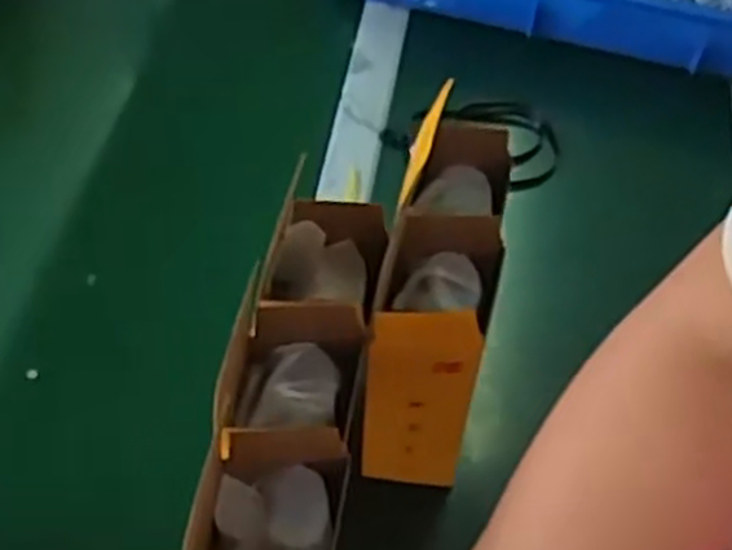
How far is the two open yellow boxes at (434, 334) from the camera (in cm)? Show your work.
Edges: (474, 123), (396, 484)
Physical size ≈ 22.3 cm
Apparent size = sqrt((474 - 396)^2 + (484 - 123)^2) = 369 px
Focal length ≈ 970 px
Depth = focal length * physical size / apparent size = 970 * 22.3 / 369 = 58.6 cm
